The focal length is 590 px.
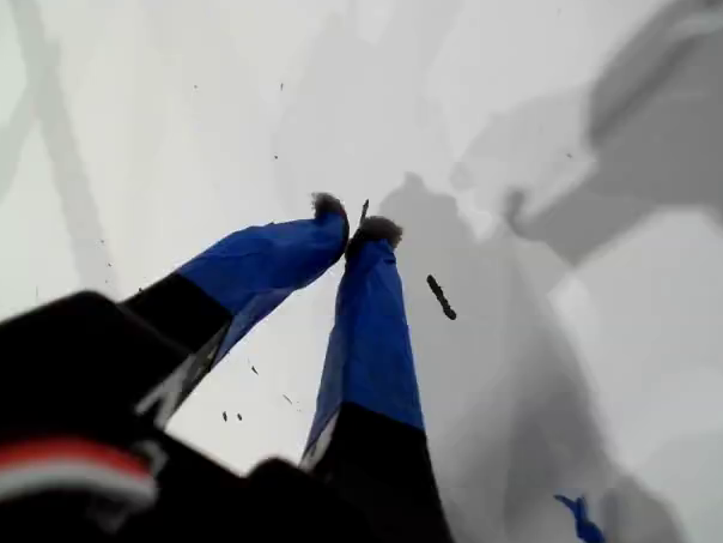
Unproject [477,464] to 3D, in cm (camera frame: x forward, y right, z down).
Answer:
(17.4, 3.4, 5.7)

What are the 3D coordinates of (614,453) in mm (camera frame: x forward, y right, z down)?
(155, 66, 47)

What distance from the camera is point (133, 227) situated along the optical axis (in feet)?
0.913

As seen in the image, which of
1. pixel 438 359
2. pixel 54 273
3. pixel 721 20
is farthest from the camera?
pixel 54 273

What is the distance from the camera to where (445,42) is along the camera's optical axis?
170 mm

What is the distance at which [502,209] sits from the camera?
0.538 feet

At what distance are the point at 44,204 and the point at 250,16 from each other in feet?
0.631

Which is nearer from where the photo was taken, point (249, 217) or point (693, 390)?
point (693, 390)

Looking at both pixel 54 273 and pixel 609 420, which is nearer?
pixel 609 420

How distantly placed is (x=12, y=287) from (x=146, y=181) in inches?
6.48

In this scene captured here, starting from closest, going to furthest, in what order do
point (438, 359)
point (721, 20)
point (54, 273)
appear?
1. point (721, 20)
2. point (438, 359)
3. point (54, 273)

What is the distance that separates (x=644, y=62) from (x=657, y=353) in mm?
70

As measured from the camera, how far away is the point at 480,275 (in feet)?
0.554

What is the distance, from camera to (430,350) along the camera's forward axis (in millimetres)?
179

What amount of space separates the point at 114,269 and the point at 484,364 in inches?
7.93

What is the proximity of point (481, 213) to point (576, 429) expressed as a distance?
6.4 cm

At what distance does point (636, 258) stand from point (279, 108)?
127 millimetres

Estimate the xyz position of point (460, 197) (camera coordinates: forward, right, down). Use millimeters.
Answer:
(170, 28, -21)

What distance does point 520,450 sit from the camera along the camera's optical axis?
16.7 cm

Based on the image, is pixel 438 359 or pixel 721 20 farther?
pixel 438 359

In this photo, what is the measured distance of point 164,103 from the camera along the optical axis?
0.257m

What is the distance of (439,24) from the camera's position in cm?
17.0

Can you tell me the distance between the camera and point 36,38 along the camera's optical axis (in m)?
0.339
